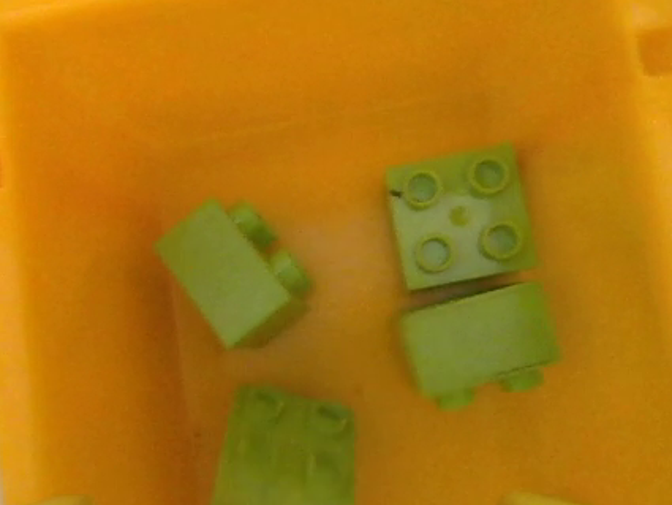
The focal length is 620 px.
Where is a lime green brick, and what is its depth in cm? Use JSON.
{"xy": [285, 469], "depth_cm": 14.9}
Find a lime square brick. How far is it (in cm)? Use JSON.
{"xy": [247, 290], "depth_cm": 14.6}
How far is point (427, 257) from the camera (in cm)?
15.1
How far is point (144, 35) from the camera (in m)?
0.113
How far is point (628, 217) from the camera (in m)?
0.102
